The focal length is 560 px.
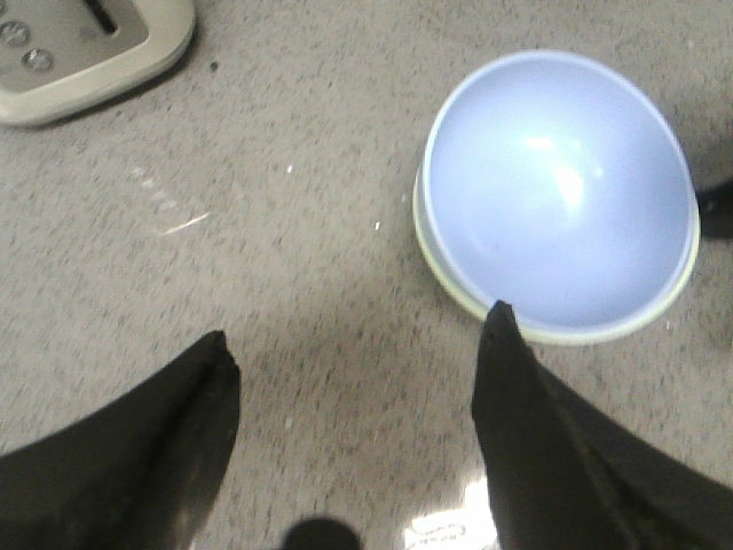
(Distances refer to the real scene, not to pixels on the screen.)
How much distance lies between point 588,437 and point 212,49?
357 mm

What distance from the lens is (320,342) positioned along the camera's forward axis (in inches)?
12.00

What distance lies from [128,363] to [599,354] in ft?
0.823

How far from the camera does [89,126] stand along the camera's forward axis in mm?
353

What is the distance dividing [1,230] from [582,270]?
32.9 centimetres

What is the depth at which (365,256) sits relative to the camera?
0.321 meters

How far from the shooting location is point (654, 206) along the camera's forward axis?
0.912 feet

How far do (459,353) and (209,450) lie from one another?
218 mm

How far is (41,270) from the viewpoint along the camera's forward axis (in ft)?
1.055

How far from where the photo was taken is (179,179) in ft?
1.114

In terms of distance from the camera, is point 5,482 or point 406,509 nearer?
point 5,482

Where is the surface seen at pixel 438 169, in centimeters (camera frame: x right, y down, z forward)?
(3.3, -3.8, 26.4)

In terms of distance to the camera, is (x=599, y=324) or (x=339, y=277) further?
(x=339, y=277)

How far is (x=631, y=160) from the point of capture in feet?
0.935

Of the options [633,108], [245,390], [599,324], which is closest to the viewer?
[599,324]

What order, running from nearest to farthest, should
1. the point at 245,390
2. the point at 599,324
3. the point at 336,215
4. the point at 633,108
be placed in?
the point at 599,324, the point at 633,108, the point at 245,390, the point at 336,215

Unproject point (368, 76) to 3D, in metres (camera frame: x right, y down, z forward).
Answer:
(0.000, -0.111, 0.362)

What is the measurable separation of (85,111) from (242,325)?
0.176 meters

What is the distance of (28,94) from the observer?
1.018 ft

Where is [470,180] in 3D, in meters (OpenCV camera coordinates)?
(0.055, -0.037, 0.301)

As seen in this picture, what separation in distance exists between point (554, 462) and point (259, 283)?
0.249m

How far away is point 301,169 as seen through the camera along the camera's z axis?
34.1 centimetres

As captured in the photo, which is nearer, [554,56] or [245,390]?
[554,56]
